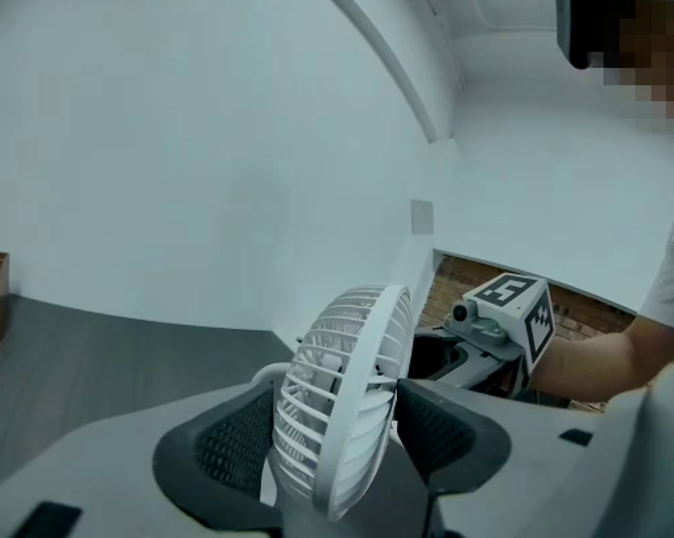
The plain white wall at (176, 147) and the surface at (164, 408) differ in depth, and the closer of them is the surface at (164, 408).
The camera is separated from the surface at (412, 176) by 115.2 cm.
From the viewpoint of this photo, the surface at (352, 188) is 84.6 cm away.
The Euclidean distance from the surface at (412, 176) to the plain white wall at (176, 147) measures 117.3 cm.
The distance from the surface at (164, 408) to the surface at (288, 416) is 4.5 cm.
